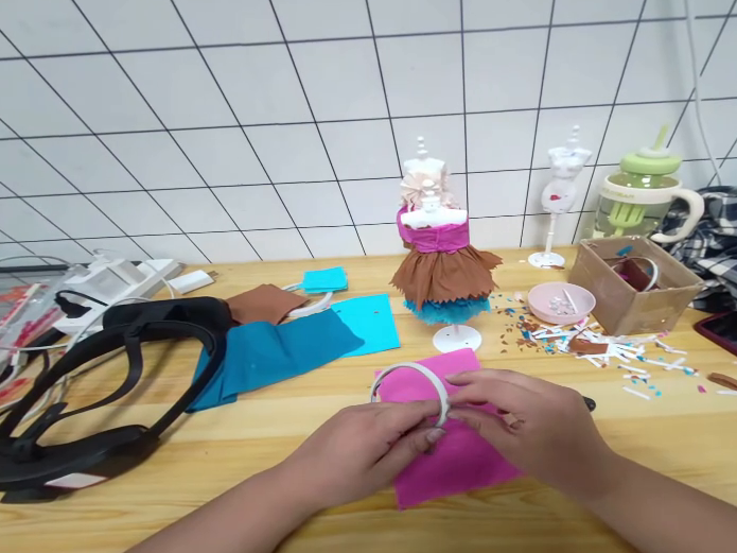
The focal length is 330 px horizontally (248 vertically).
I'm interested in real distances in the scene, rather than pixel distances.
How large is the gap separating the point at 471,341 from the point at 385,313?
145 millimetres

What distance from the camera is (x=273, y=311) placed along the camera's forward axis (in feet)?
1.775

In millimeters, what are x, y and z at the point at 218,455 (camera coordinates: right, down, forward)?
(-145, 235, 357)

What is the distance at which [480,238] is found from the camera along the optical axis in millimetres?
1352

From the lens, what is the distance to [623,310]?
323 mm

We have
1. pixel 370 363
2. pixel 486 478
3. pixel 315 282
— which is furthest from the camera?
pixel 315 282

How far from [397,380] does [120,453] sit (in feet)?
0.843

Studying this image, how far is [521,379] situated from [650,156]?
43.3cm

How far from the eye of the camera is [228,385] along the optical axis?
1.366ft

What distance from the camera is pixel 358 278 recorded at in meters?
0.599

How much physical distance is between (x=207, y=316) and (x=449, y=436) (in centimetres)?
37.0

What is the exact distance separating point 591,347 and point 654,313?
0.309 feet

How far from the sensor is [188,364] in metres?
0.494

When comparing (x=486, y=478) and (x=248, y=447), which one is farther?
(x=248, y=447)

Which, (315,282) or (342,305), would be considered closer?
(342,305)

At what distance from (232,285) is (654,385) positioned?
0.645m

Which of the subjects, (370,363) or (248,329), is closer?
(370,363)

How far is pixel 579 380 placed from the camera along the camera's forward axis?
316 mm

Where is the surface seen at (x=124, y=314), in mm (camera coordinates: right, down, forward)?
(-309, 69, 526)

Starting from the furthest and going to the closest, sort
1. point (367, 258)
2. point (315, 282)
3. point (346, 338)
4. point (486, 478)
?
1. point (367, 258)
2. point (315, 282)
3. point (346, 338)
4. point (486, 478)

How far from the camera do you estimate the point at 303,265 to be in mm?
663

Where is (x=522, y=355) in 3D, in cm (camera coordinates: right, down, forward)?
(18.6, 12.8, 36.8)

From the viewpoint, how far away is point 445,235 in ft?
0.904
